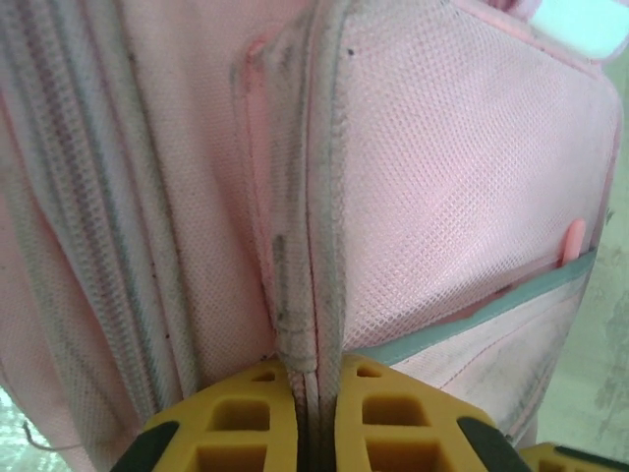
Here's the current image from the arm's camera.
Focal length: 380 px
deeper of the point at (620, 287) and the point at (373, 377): the point at (620, 287)
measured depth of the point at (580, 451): 0.166 metres
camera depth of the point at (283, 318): 0.076 metres
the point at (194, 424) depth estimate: 0.063 metres
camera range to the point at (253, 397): 0.072 metres
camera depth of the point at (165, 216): 0.080 metres
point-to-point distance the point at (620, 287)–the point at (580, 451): 0.378 metres
